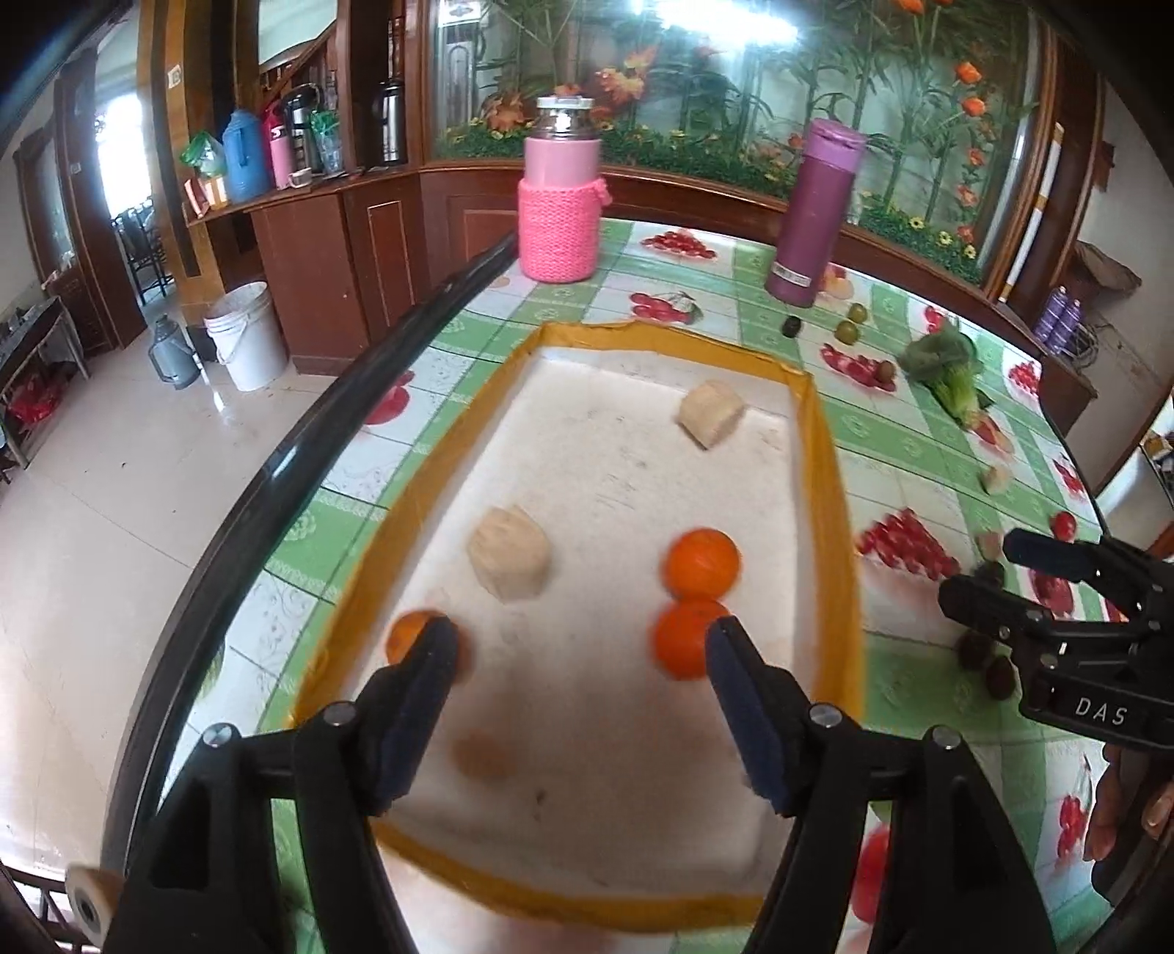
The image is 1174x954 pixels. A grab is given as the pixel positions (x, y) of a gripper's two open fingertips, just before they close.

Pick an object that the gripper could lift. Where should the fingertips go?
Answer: [[450, 575], [570, 561]]

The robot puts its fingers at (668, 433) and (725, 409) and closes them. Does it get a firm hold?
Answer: Yes

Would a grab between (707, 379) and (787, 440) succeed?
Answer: No

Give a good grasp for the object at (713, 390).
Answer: [[661, 409], [752, 443]]

